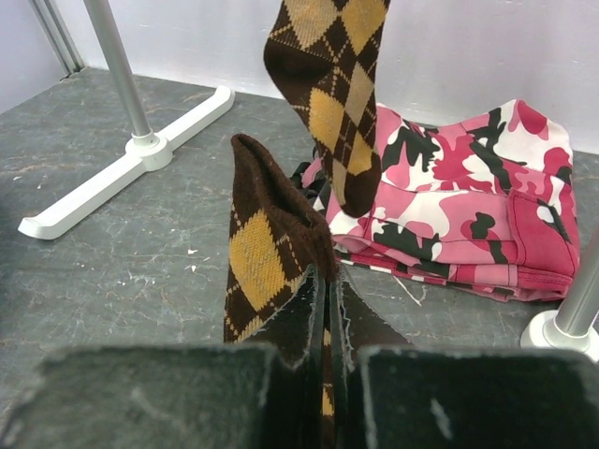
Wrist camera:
Is the surface at (553, 404) out past 1 cm from the camera?
yes

What's the depth of the surface at (489, 157) in this frame? In centimeters, please. Round it. Number only.
48

What distance is the surface at (488, 94) from the camera at? In centimeters, please. Round it. Number only.
58

Please report the distance between the lens and the surface at (64, 412). In centimeters, please. Round it. Number only.
3

Guess how far the surface at (592, 86) is from the lens. In centimeters, please. Round it. Number only.
51

From the camera's point of view, is the surface at (309, 237) more than 8.6 cm away?
yes

depth of the surface at (182, 203)
In centimeters, please. Round it. Number only.
53

